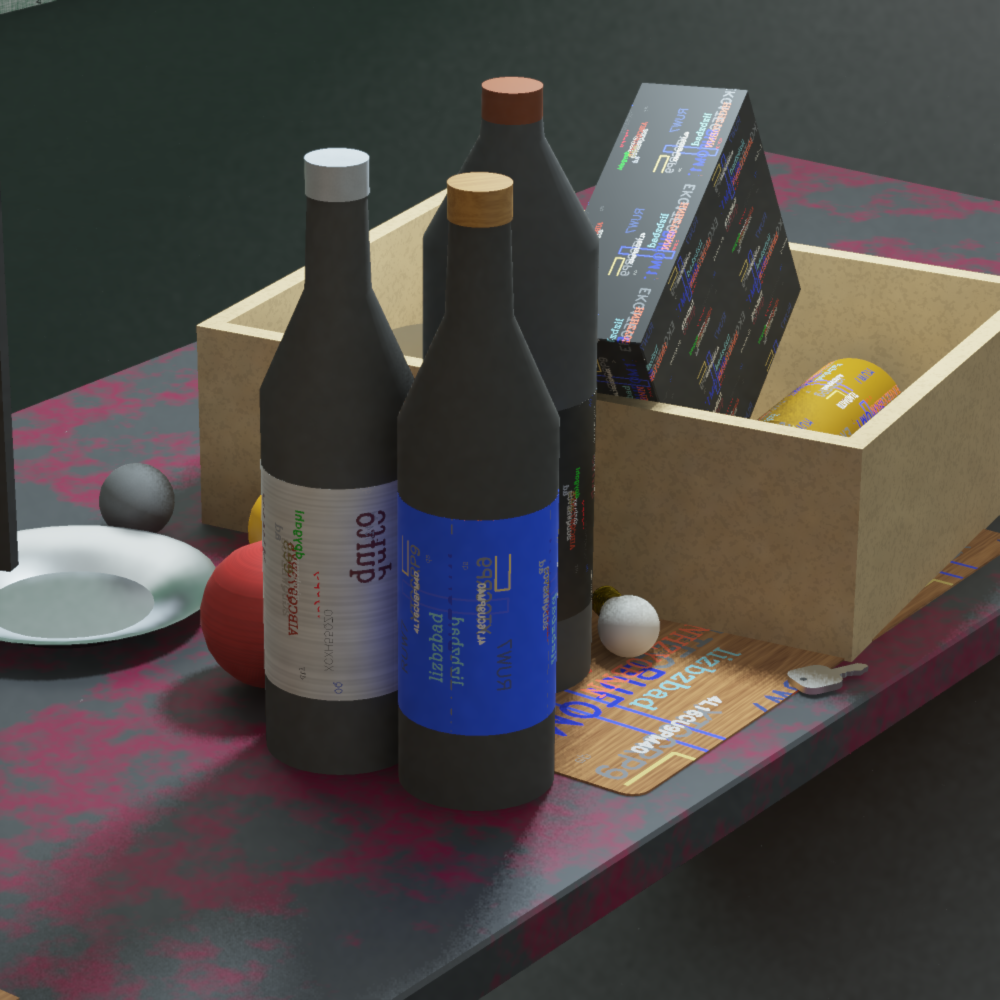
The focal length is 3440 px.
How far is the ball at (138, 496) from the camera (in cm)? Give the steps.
True size ≈ 4.2 cm
Endpoints: (100, 491), (174, 501)
Apparent size = √((174 − 100)² + (501 − 491)²) = 75 px
Depth = focal length × true size ÷ apparent size = 3440 × 4.2 ÷ 75 = 192.6 cm
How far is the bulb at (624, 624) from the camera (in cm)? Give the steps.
True size ≈ 3.4 cm
Endpoints: (596, 613), (657, 637)
Apparent size = √((657 − 596)² + (637 − 613)²) = 66 px
Depth = focal length × true size ÷ apparent size = 3440 × 3.4 ÷ 66 = 177.2 cm
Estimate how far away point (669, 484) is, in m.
1.819
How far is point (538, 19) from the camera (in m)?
5.865
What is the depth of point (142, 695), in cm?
175.9
